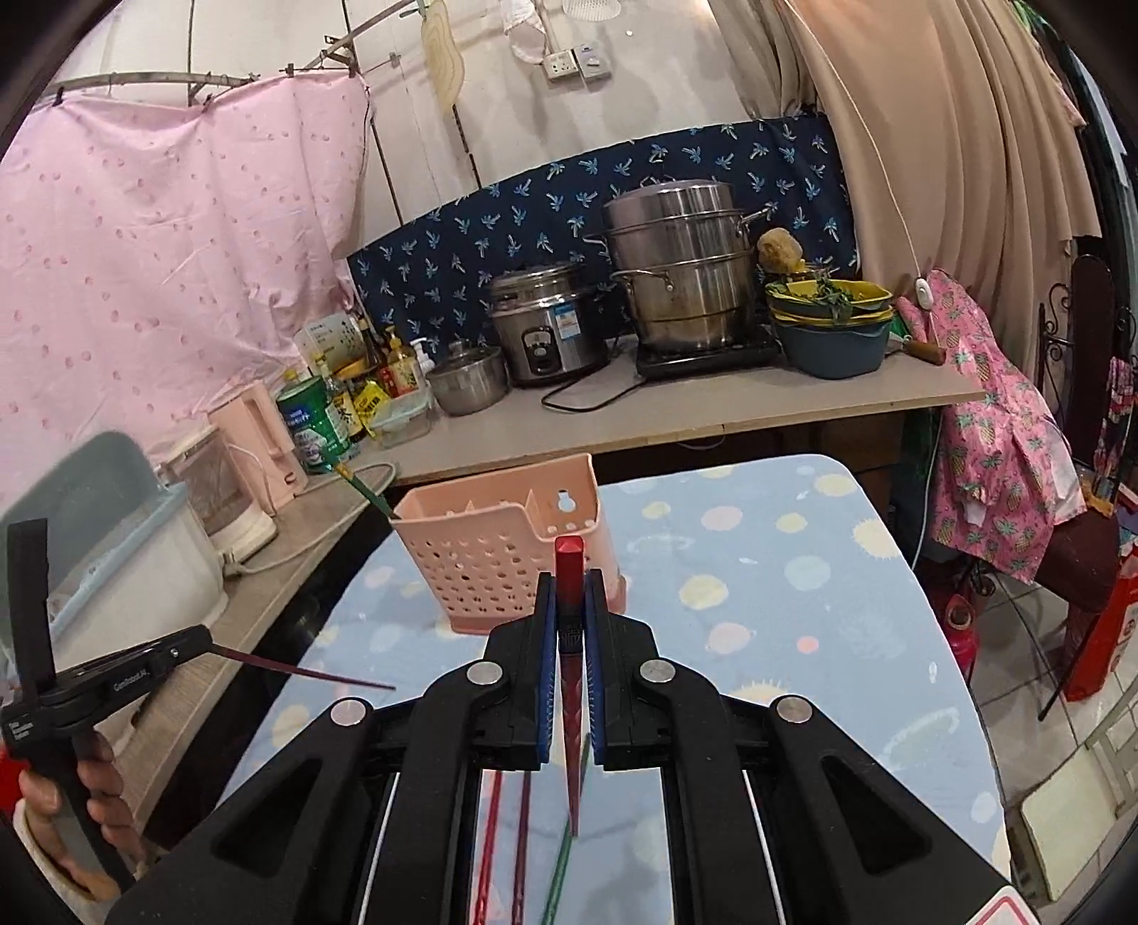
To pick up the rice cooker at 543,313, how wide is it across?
8.7 inches
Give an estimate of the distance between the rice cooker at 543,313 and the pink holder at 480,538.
25.6 inches
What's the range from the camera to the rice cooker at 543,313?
34.6 inches
